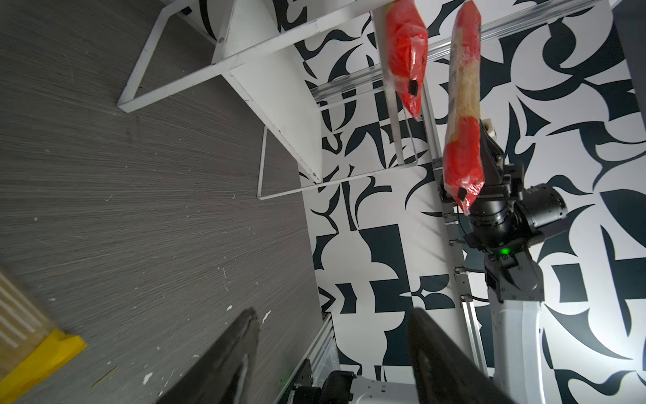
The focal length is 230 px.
In end-effector terms, how much left/right and up/down until the tool tip points at the barcoded yellow-ended spaghetti packet located at column 64, row 344? Roughly is fine. Tell me briefly.
Shift 9 in left and 4 in down.
Based on the wrist camera, what up or down move of the end effector aligns it with the red-ended spaghetti packet located at column 407, row 34? Roughly is fine. Tell me briefly.
4 in up relative to the gripper axis.
I'm aiming for the red-ended spaghetti packet located at column 407, row 34: left or right from here? Tell me briefly.
I'd say right.
Range to the barcoded yellow-ended spaghetti packet located at column 64, row 344? Roughly is fine. Tell me briefly.
It's roughly 8 in from the lens.
